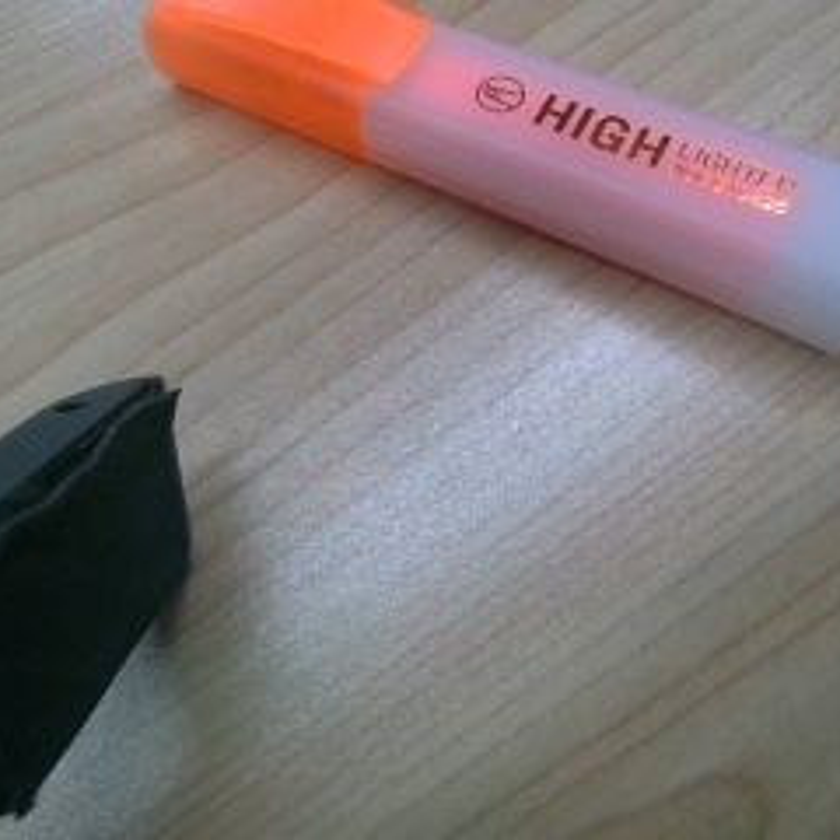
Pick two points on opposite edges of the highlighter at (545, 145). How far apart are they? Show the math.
True size ≈ 2.3 cm
Edge pixels: (520, 219), (572, 70)
Apparent size = √((572 − 520)² + (219 − 70)²) = 158 px
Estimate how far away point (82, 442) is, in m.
0.068
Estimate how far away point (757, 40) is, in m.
0.131
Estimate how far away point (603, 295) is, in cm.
11.0
